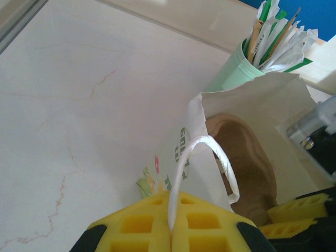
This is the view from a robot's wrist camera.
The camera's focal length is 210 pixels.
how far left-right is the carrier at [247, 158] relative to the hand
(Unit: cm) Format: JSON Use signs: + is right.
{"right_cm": 8.0}
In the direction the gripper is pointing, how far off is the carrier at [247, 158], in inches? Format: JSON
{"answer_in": 4.4}
